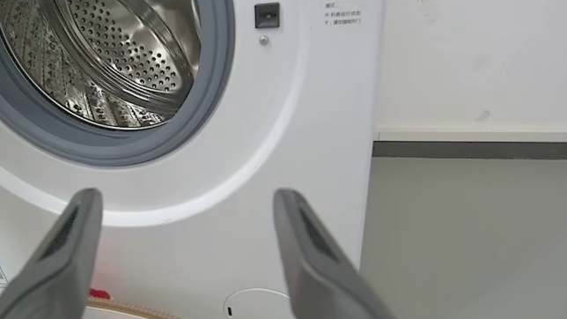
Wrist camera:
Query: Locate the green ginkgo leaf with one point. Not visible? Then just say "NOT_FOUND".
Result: NOT_FOUND
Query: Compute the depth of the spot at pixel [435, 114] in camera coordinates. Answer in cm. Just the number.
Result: 107.1
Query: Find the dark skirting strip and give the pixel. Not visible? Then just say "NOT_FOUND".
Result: [518, 150]
